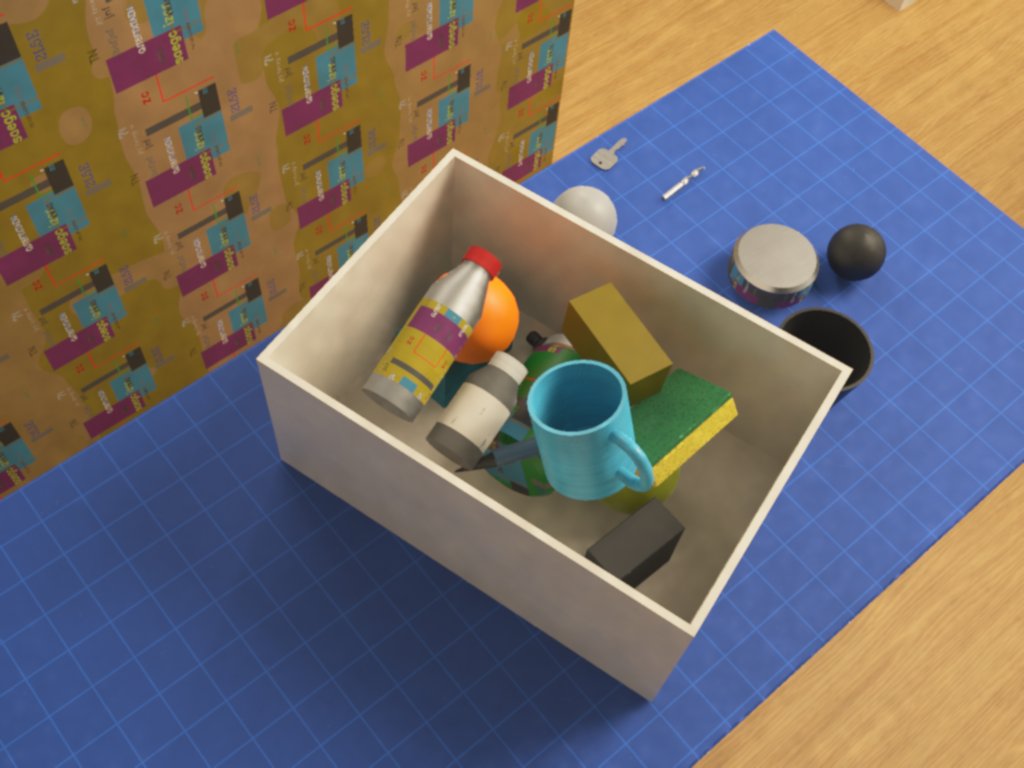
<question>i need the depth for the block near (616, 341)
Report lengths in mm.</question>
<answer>About 904 millimeters.</answer>
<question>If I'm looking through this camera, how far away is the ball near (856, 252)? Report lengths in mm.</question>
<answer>About 1104 millimeters.</answer>
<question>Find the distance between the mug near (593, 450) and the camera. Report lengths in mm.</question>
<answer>About 825 millimeters.</answer>
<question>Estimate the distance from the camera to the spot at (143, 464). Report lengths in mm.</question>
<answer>About 999 millimeters.</answer>
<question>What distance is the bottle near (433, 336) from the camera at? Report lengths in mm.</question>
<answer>About 874 millimeters.</answer>
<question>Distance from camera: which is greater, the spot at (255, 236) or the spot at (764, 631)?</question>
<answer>The spot at (255, 236).</answer>
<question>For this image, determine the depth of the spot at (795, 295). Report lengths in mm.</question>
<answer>About 1105 millimeters.</answer>
